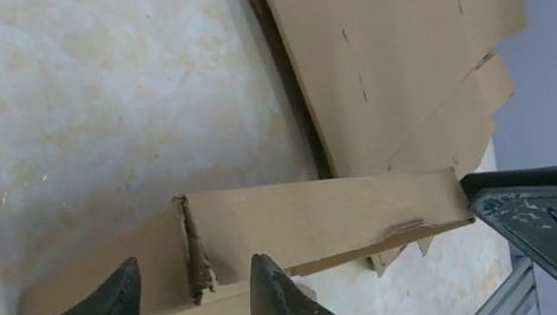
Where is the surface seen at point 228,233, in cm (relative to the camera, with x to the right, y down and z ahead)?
(-1.6, 2.4, 16.2)

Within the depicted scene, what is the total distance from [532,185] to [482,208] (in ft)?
0.126

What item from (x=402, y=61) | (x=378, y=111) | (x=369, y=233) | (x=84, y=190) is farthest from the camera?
(x=402, y=61)

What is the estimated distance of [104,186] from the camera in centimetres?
26.8

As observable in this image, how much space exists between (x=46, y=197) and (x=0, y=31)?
84mm

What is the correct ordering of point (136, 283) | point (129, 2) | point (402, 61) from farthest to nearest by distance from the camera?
point (402, 61)
point (129, 2)
point (136, 283)

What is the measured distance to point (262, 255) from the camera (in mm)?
155

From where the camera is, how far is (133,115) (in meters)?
0.288

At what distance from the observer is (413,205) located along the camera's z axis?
256 mm

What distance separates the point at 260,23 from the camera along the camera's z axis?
0.384m

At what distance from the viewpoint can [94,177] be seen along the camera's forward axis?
0.264m

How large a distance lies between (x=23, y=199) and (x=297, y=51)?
0.209m

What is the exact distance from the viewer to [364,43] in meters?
0.440

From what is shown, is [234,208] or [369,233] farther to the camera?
[369,233]

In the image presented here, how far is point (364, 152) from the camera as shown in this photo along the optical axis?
0.407 m

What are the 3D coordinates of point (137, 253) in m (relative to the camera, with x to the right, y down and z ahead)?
(-0.049, 0.033, 0.170)

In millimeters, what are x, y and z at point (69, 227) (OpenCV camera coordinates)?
(-108, 36, 249)

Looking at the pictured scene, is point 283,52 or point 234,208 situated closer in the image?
point 234,208

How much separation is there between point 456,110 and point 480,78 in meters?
0.082

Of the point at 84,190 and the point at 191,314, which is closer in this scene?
the point at 84,190

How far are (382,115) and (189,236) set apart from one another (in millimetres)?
326

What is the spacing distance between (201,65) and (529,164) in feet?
1.843

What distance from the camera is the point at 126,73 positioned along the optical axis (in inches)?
11.36
